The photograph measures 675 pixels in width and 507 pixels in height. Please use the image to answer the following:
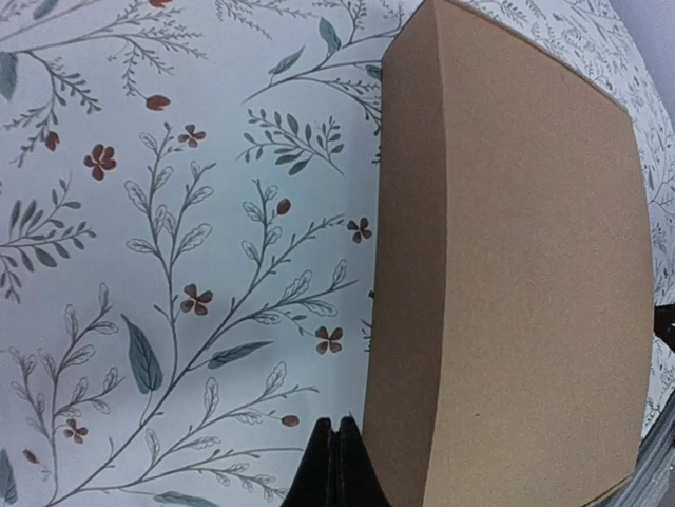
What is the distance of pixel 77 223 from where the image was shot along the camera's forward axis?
13.3 cm

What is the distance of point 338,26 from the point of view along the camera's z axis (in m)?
0.189

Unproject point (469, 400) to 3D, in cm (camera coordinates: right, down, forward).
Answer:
(4.7, 5.3, 11.2)

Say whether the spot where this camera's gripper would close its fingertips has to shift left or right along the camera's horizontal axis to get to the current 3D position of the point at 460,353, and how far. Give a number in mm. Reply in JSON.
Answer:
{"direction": "right", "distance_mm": 42}

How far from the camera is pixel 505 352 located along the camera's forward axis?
120mm

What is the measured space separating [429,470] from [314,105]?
172mm

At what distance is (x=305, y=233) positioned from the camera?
0.545ft

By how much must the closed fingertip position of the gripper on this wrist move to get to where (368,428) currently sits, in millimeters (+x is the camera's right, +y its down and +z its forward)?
(16, 31, 61)

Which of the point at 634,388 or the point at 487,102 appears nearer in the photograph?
the point at 487,102

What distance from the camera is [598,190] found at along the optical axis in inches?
6.12

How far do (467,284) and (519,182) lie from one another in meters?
0.052

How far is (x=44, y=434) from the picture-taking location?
0.371ft

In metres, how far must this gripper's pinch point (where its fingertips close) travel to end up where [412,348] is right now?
0.049

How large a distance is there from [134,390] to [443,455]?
0.128 meters

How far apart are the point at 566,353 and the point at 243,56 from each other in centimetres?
21.4

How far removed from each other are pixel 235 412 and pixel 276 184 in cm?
10.6

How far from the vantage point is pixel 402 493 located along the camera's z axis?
0.113 meters

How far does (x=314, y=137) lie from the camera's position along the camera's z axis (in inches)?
6.85

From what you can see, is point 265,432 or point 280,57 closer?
point 265,432

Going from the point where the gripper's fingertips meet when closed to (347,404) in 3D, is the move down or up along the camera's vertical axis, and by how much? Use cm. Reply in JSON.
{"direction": "down", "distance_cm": 2.1}

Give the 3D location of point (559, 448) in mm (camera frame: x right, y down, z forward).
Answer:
(103, 91, 125)

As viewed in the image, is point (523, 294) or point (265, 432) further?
point (265, 432)

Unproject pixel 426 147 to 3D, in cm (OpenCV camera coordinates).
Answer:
(3.7, -4.0, 13.6)

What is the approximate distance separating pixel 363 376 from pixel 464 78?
14.2 centimetres

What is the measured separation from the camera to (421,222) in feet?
0.441
